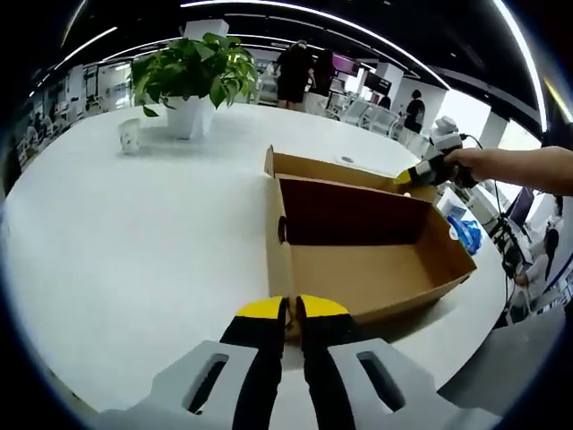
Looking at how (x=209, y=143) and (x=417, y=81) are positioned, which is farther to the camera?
(x=417, y=81)

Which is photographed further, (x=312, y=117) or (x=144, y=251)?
(x=312, y=117)

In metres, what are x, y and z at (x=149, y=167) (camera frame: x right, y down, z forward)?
(-0.313, -0.099, 0.314)

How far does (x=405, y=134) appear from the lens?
2976mm

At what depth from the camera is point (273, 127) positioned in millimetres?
632

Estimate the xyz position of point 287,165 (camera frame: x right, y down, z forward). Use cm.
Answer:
(-1.1, -9.3, 35.9)

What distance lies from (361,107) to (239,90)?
7.604 ft

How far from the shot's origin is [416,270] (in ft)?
0.858

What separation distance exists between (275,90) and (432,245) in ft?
9.964

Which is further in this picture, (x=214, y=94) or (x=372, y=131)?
(x=372, y=131)

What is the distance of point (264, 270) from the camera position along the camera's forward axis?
222 mm

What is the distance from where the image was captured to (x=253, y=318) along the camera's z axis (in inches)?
3.17

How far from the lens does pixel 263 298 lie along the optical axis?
0.194 meters

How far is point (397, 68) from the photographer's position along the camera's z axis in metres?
4.276

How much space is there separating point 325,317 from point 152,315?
18.6 cm

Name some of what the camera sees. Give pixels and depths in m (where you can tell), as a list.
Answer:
- shoe box [358,241]: 0.277 m
- table [134,233]: 0.201 m
- soft packet [466,233]
- potted plant [190,76]: 0.291 m
- small cup [131,135]

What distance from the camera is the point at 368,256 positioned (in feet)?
0.854

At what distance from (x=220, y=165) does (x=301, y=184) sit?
0.774 feet
